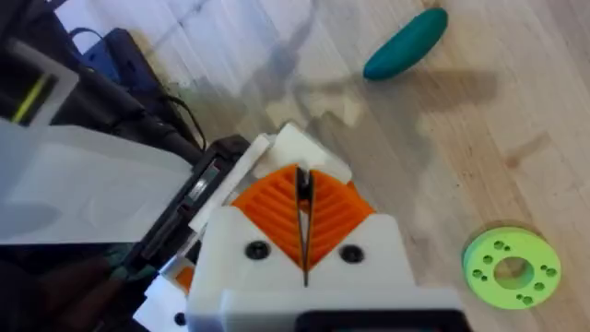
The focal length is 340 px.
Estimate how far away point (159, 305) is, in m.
0.228
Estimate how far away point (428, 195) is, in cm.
36.6
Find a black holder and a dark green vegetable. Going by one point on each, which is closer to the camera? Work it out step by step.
Black holder: at (207, 180), depth ≈ 19.3 cm
Dark green vegetable: at (408, 43), depth ≈ 31.2 cm
Comparison: 19.3 < 31.2
Closer: black holder
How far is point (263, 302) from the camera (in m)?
0.102
